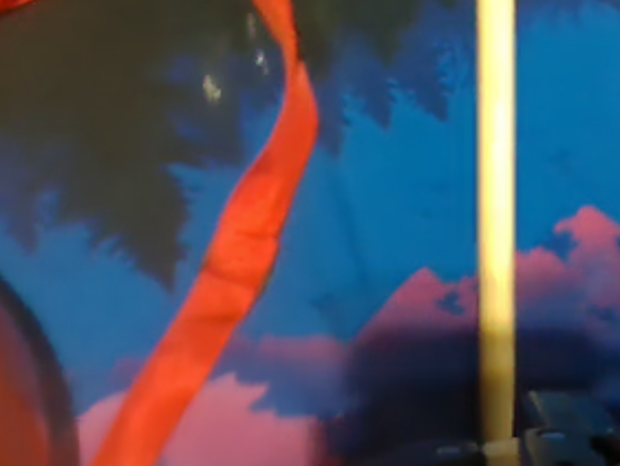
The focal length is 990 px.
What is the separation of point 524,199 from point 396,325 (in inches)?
3.02

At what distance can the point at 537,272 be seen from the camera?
42.4cm

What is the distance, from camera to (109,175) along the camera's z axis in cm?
42.0

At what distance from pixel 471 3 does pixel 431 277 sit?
11.8 cm

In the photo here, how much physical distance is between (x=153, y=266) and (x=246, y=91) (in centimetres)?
8.2

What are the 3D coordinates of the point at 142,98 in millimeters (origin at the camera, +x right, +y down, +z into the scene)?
(-69, -56, 418)

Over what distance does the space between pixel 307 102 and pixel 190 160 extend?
54 millimetres

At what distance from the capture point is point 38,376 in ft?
1.301

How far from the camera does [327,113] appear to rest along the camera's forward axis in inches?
16.46

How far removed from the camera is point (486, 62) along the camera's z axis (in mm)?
416

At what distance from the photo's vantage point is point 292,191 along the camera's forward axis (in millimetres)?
418

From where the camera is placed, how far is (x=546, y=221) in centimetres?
42.3

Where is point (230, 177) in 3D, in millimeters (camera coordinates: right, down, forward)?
(-33, -23, 420)

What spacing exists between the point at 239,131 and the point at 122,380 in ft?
0.373

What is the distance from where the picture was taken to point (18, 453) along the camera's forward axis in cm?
35.9

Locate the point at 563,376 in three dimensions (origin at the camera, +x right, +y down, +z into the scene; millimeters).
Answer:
(110, 62, 427)

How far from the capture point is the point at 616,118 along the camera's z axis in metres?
0.420

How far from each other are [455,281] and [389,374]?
0.048 meters
